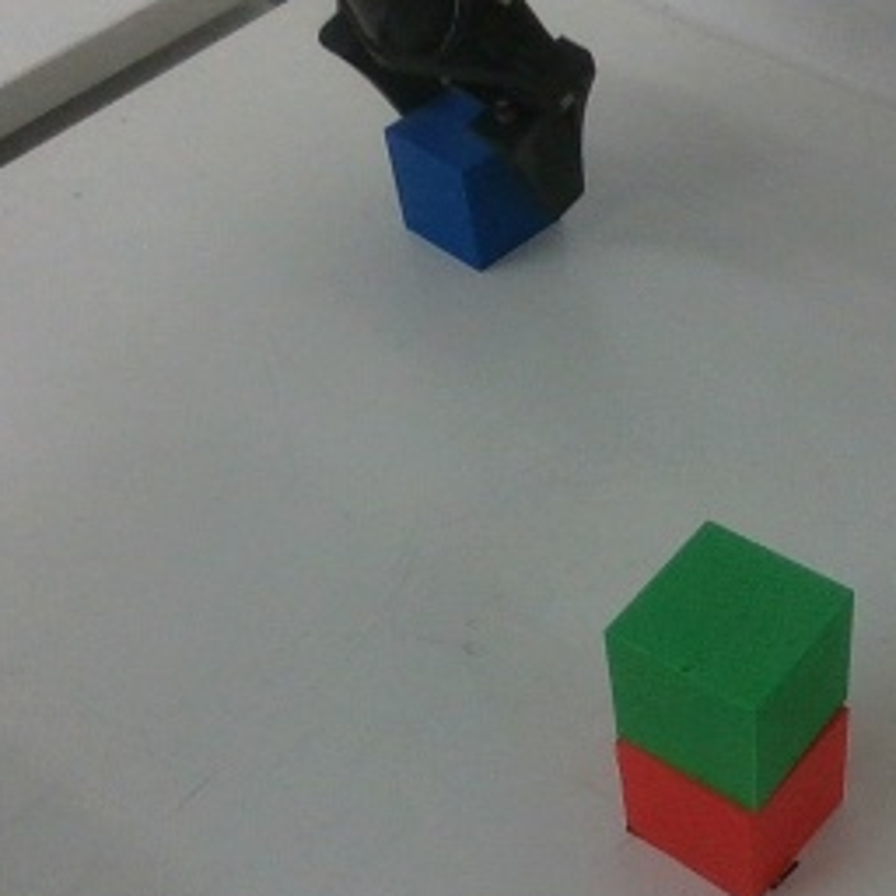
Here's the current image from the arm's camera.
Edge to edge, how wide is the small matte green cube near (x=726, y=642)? 6.7 centimetres
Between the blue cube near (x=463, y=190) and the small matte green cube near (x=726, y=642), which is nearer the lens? The small matte green cube
